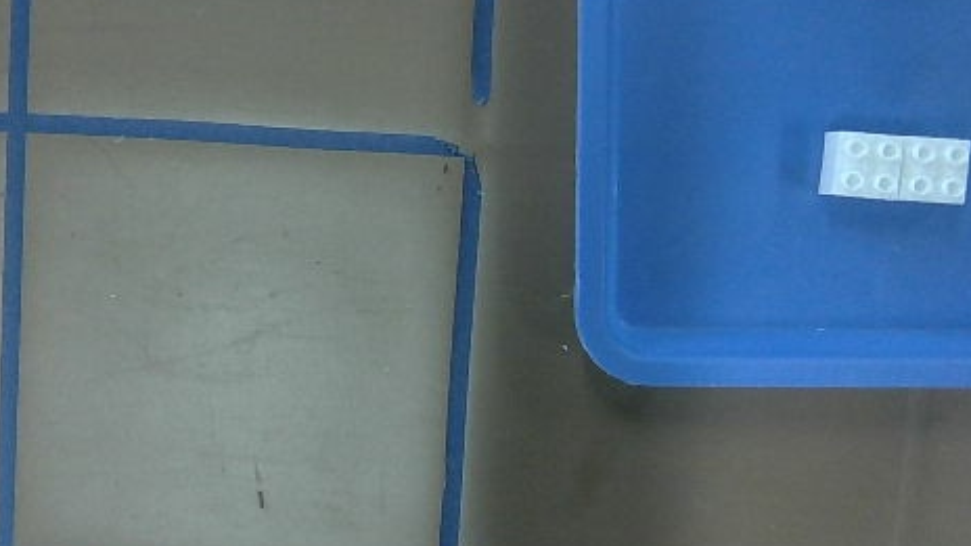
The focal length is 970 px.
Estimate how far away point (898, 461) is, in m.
0.511
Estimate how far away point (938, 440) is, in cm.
51.0
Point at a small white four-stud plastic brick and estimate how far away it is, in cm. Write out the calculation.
Location: (867, 166)
Edge pixels: (822, 163), (966, 172)
Size in the image = sqrt((966 - 822)**2 + (172 - 163)**2) = 144 px
True size ~ 7.0 cm
Distance = focal length * true size / size in the image = 970 * 7.0 / 144 = 47.2 cm
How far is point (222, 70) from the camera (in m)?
0.506
